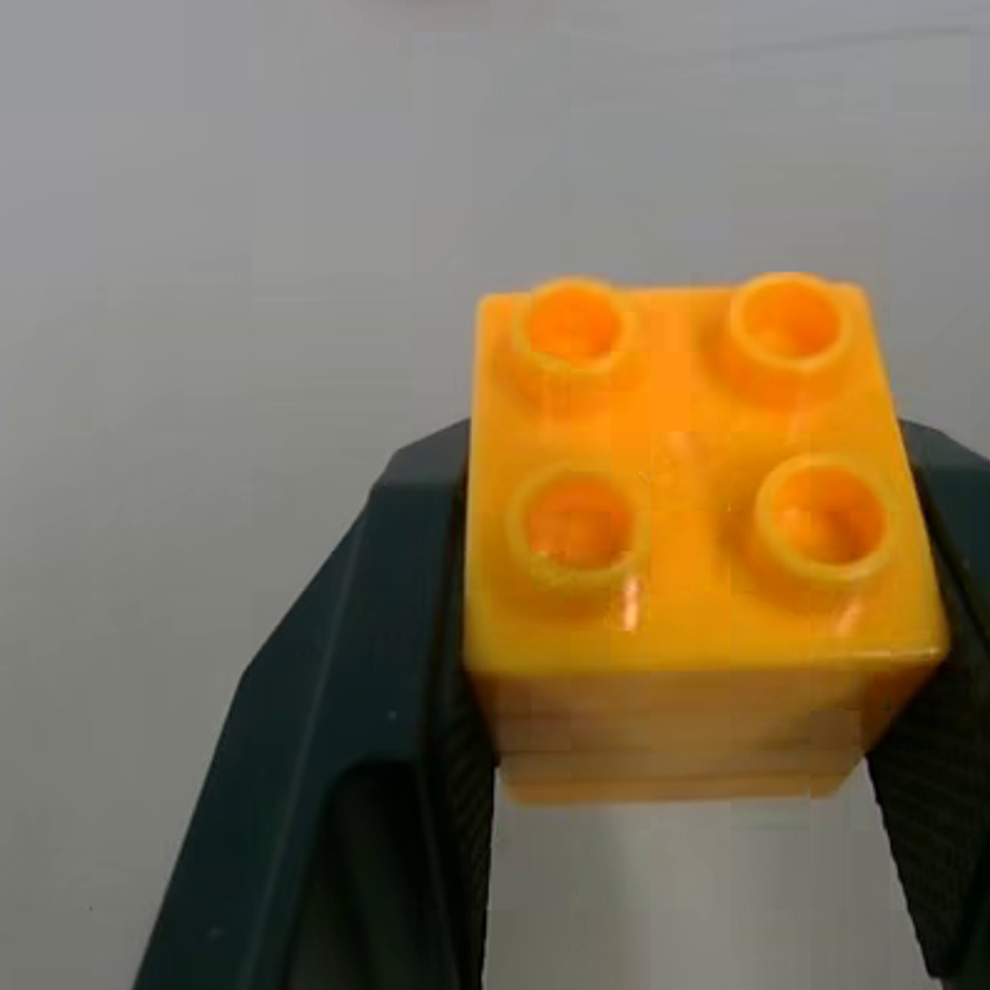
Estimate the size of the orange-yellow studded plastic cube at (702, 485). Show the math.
True size: about 4.3 cm
Endpoints: (698, 289), (710, 795)
Size in the image = sqrt((710 - 698)^2 + (795 - 289)^2) = 506 px
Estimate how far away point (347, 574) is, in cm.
6.9
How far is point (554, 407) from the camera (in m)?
0.07
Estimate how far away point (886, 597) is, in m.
0.07
